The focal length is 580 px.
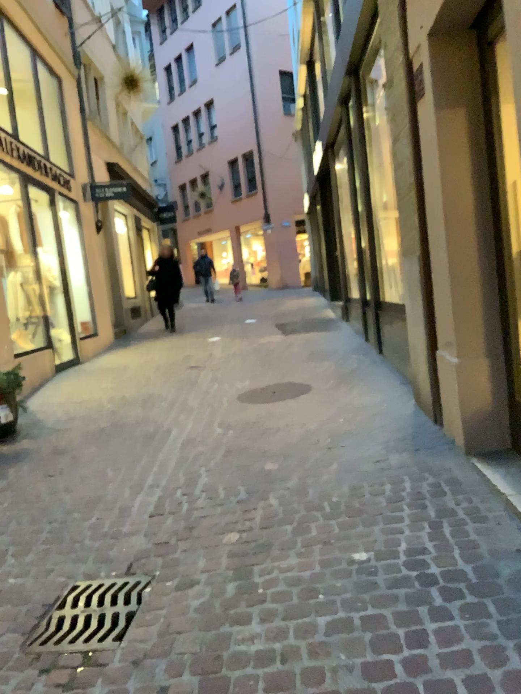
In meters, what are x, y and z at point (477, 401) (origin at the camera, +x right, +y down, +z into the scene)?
(1.21, 0.34, 3.22)

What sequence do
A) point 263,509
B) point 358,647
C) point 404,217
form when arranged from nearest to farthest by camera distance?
1. point 358,647
2. point 263,509
3. point 404,217

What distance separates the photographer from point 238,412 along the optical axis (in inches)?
190

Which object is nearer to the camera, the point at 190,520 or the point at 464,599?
the point at 464,599

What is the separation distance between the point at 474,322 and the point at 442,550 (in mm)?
1359

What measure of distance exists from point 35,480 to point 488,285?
9.87 feet

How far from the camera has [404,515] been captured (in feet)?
8.71

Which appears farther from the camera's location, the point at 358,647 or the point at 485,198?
the point at 485,198

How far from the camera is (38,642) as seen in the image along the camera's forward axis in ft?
7.00

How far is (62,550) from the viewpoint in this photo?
2.81 m

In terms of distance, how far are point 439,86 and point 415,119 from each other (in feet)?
1.81

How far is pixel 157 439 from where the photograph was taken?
4387mm

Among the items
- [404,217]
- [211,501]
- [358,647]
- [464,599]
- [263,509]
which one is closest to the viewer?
[358,647]

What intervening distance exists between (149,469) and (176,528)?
0.93 metres

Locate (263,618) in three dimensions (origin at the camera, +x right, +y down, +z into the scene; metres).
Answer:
(0.01, 0.99, 2.06)

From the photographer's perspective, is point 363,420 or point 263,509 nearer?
point 263,509

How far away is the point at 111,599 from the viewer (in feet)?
7.74

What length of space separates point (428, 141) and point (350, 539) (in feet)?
7.19

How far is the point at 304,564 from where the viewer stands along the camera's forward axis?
2.38 m

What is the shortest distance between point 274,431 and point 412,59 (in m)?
2.56

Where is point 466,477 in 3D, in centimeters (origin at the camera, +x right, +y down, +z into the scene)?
(105, 70, 294)

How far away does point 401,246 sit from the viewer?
13.9 feet

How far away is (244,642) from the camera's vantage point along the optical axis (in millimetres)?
1952
